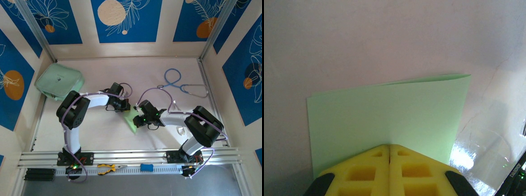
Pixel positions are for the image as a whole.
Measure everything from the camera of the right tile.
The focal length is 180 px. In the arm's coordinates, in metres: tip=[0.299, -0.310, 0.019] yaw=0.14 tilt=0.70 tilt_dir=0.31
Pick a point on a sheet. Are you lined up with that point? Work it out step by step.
Sheet: at (387, 108)
Going straight down, the gripper lands at: (388, 152)
Error right in the picture ≈ -0.002 m
Error up in the picture ≈ 0.027 m
Picture right, in the arm's axes = (cos(yaw), sin(yaw)) = (cos(0.14), sin(0.14)) = (0.990, 0.140)
Picture up, in the arm's axes = (-sin(yaw), cos(yaw)) = (-0.140, 0.990)
Move = error right * picture right + error up * picture up = -0.002 * (0.990, 0.140) + 0.027 * (-0.140, 0.990) = (-0.006, 0.026) m
Target = tip + move = (0.299, -0.310) + (-0.006, 0.026) = (0.293, -0.284) m
Distance to move = sqrt((-0.006)^2 + 0.026^2) = 0.027 m
Lined up (within 0.02 m)? 0.027 >= 0.02, so no
